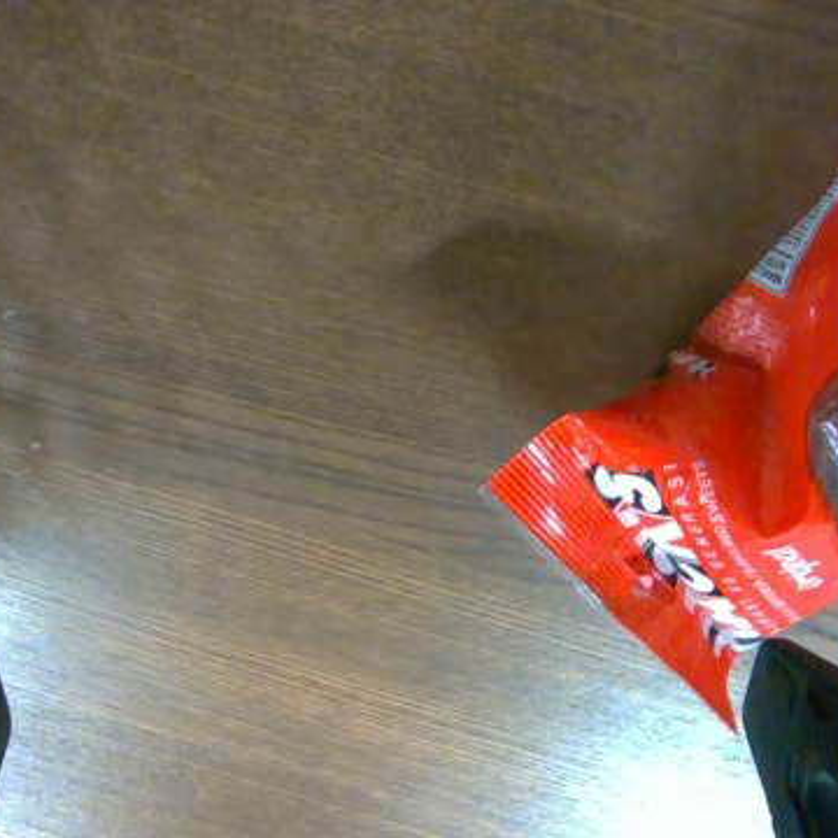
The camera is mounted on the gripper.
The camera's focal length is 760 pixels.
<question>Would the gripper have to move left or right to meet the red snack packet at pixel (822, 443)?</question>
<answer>Right for the red snack packet at pixel (822, 443).</answer>
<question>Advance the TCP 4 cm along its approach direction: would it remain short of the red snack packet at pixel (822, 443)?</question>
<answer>yes</answer>
